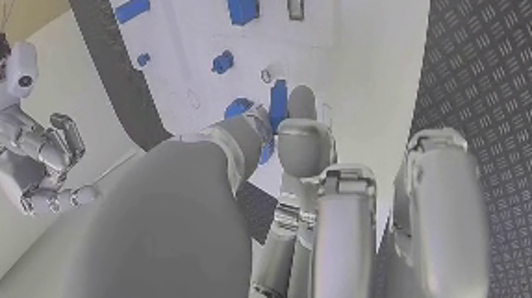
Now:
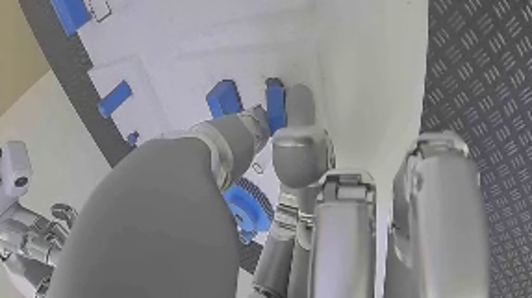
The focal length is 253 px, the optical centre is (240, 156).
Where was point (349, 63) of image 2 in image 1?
out of view
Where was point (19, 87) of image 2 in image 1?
[32, 22]
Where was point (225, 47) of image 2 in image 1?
out of view
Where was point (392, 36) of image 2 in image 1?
out of view
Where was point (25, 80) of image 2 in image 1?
[39, 16]
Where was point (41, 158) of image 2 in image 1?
[45, 96]
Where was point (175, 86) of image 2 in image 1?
out of view
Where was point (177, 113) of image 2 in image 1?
[190, 25]
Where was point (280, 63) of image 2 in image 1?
out of view
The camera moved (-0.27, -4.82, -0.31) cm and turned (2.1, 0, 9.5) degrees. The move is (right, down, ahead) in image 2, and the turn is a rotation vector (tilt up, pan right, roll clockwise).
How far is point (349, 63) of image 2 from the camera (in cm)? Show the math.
Match in image 1: out of view, so can't triangulate
Depth by eye: about 10.8 cm
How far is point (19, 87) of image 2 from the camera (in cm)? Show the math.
Match in image 1: (32, 22)
Lens distortion: too large to triangulate
Depth by eye: about 100.1 cm
